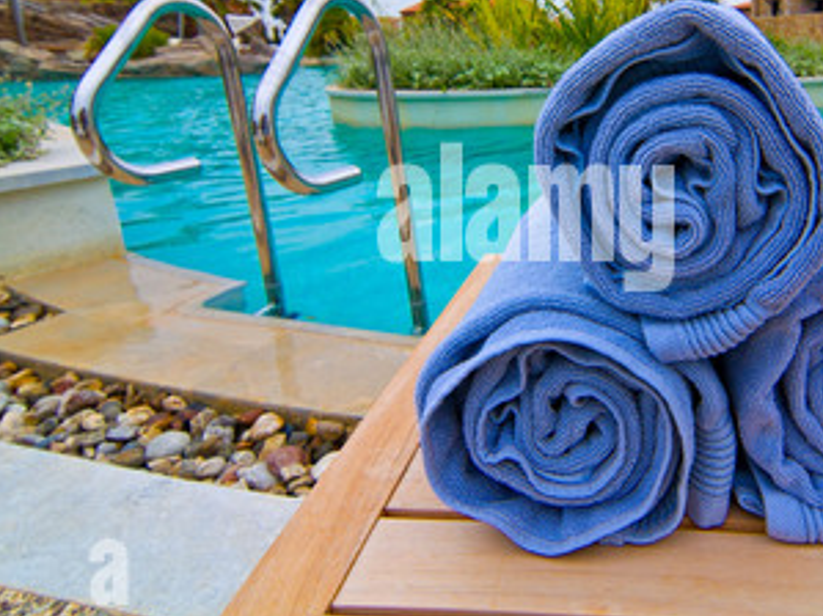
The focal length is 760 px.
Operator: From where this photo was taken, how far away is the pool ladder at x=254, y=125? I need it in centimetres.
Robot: Approximately 185.1 centimetres
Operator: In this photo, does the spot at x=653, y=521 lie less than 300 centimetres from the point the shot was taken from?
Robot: Yes
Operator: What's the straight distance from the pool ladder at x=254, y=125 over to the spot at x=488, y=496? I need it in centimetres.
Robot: Approximately 112.8 centimetres
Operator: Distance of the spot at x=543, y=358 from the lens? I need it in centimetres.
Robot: Approximately 113.3 centimetres
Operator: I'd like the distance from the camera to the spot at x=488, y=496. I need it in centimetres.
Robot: Approximately 119.6 centimetres
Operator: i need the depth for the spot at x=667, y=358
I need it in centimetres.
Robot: Approximately 108.1 centimetres
